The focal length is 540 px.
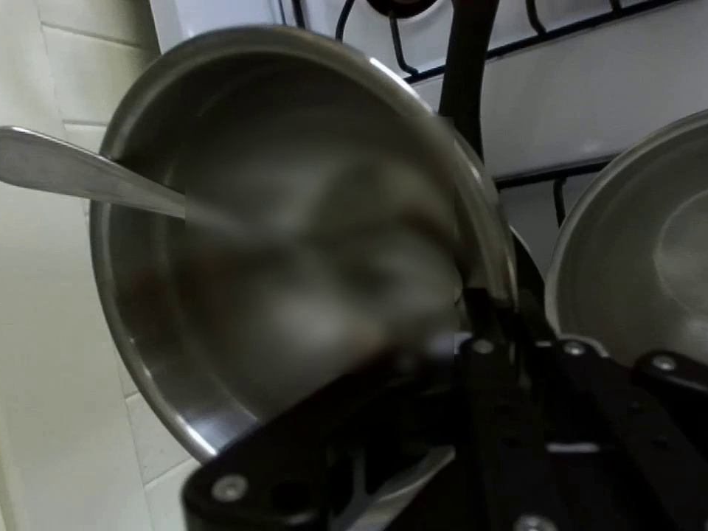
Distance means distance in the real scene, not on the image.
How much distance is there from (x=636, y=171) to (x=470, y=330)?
0.22 meters

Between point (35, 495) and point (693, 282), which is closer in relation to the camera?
point (693, 282)

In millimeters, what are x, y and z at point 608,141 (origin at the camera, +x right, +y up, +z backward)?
(201, 98, -414)

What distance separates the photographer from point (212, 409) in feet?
0.84

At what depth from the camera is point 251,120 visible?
21.6 centimetres

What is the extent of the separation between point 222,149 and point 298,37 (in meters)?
0.07

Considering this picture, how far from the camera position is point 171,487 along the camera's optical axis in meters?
0.53

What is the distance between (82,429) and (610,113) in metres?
0.50

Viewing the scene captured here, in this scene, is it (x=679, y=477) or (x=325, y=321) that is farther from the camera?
(x=325, y=321)

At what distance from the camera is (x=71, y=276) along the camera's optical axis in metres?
0.46

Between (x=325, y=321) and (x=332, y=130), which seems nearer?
(x=332, y=130)

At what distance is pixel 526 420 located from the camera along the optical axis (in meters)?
0.09

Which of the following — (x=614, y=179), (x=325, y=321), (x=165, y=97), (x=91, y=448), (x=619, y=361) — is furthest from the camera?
(x=91, y=448)

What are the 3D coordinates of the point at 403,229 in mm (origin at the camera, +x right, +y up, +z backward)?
(20, 14, -214)

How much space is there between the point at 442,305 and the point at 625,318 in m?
0.20

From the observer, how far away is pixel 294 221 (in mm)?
238

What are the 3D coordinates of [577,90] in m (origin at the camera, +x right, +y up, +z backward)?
(0.179, 0.140, -0.422)

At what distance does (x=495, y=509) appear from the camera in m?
0.07

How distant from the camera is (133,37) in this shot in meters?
0.55

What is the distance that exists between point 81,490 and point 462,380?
1.489 feet

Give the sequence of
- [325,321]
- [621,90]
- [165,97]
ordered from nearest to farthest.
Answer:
[165,97]
[325,321]
[621,90]

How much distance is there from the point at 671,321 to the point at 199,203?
1.046 ft

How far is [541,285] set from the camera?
399 millimetres
